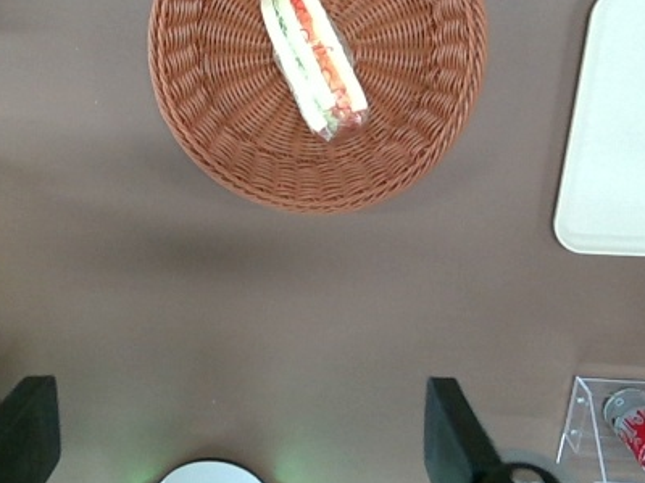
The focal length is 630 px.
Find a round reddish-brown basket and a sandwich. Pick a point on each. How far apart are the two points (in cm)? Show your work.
Round reddish-brown basket: pixel (208, 115), depth: about 59.2 cm
Sandwich: pixel (315, 61), depth: about 50.5 cm
Offset in the image plane: about 10.3 cm
Depth offset = 59.2 - 50.5 = 8.7 cm
Distance = sqrt(offset in the image plane^2 + depth offset^2) = sqrt(10.3^2 + 8.7^2) = 13.5 cm
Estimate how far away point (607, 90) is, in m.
0.596
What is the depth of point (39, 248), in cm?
66.0
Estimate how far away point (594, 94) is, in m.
0.597
